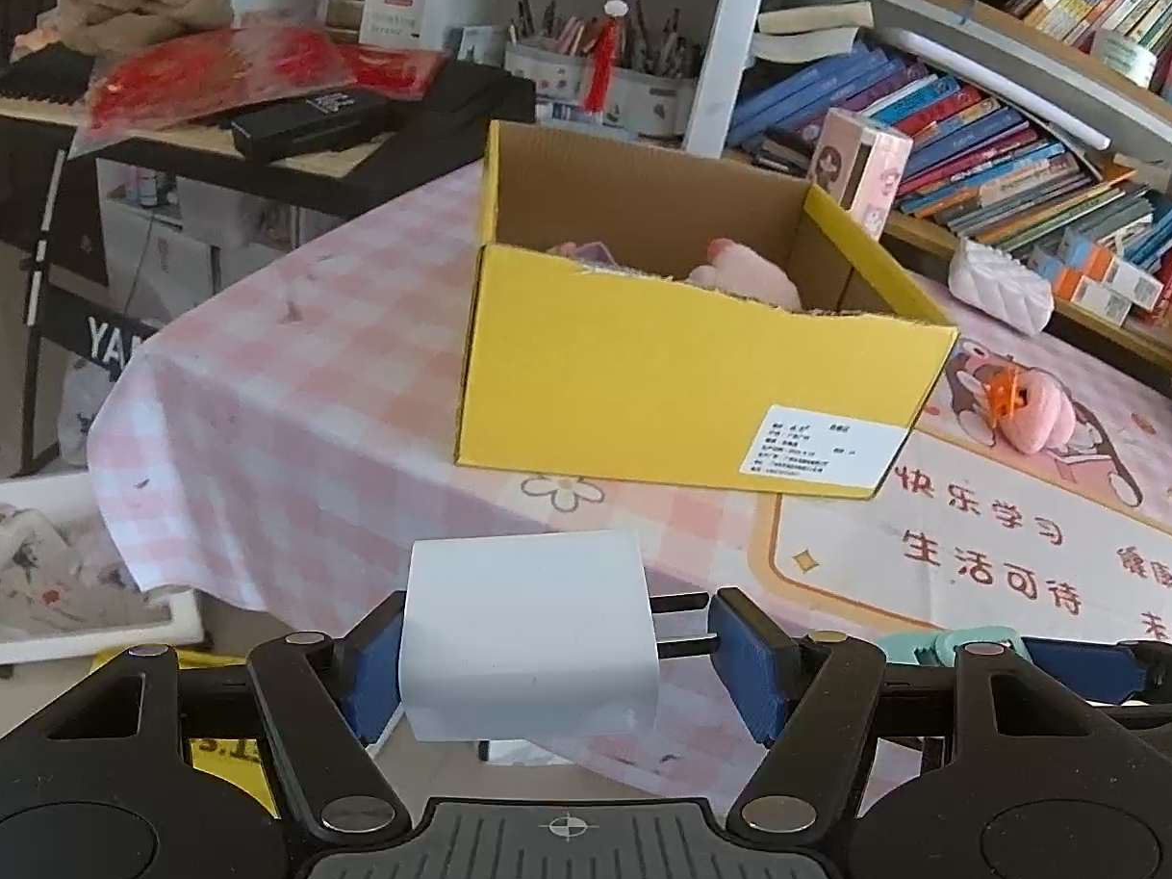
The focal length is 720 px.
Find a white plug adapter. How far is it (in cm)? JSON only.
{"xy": [526, 648], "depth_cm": 12.4}
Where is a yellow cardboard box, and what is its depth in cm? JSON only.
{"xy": [666, 383], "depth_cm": 32.7}
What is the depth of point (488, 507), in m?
0.34
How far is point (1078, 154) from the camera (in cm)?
67.8
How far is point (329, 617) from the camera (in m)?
0.44
